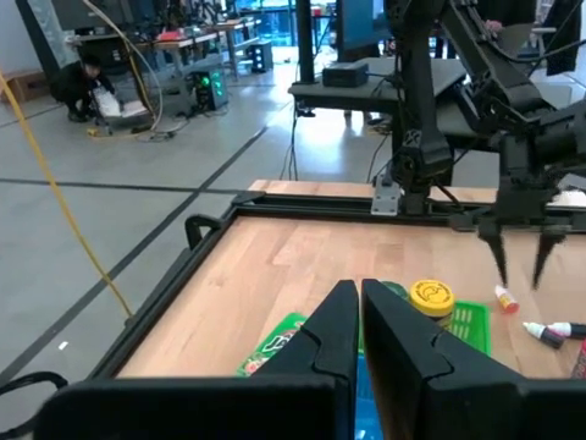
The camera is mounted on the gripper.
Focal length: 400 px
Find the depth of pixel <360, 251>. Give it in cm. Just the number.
69.8
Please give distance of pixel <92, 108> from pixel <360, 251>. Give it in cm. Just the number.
523.9
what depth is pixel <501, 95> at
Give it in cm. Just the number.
49.4
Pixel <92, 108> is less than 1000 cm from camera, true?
Yes.
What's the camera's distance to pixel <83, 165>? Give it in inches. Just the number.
147.5
